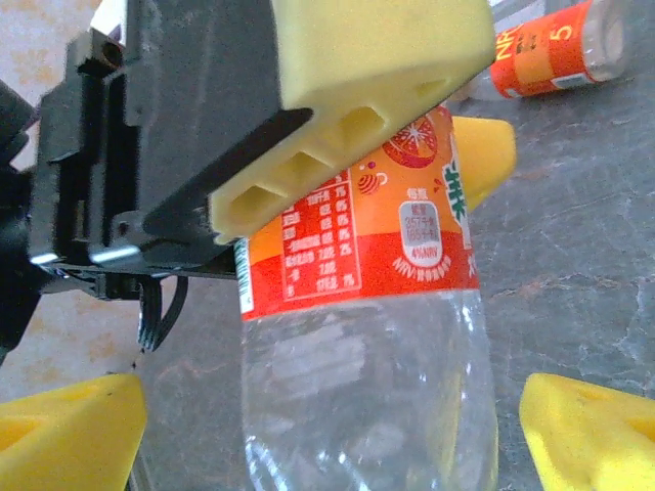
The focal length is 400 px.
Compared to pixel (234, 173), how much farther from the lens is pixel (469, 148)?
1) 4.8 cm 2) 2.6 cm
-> 1
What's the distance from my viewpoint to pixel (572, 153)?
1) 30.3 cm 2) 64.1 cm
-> 1
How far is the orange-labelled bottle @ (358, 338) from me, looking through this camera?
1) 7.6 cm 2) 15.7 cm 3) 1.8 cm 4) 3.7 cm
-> 1
